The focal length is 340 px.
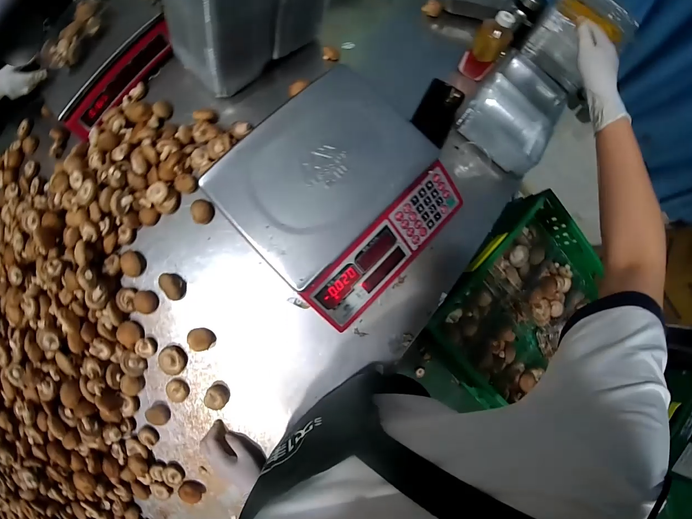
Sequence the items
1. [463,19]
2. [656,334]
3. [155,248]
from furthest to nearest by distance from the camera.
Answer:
1. [463,19]
2. [155,248]
3. [656,334]

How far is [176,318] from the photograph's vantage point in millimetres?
527

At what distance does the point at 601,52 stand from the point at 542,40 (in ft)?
1.114

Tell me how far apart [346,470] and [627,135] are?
0.441 metres

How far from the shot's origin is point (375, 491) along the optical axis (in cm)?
21.5

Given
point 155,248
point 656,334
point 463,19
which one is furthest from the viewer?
point 463,19

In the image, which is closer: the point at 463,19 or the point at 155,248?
the point at 155,248

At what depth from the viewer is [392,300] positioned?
56.1cm

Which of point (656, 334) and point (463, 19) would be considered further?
point (463, 19)

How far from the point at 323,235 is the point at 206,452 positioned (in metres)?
0.413

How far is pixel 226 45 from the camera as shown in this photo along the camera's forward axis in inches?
16.03

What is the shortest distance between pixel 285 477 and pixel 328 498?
0.249 ft

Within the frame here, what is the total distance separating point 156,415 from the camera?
1.587 ft

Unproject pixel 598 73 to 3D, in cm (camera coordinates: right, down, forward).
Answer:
(30.2, -22.0, 27.8)

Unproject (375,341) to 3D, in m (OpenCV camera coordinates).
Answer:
(0.048, 0.136, 0.551)

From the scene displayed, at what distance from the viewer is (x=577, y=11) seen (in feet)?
1.411

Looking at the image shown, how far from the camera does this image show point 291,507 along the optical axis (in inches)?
9.33

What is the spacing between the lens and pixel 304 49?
609 mm

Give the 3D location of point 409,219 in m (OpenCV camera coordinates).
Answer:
(0.096, -0.061, 0.512)

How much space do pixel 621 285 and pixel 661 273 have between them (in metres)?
0.052

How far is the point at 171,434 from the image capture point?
1.637ft

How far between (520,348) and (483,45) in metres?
0.717
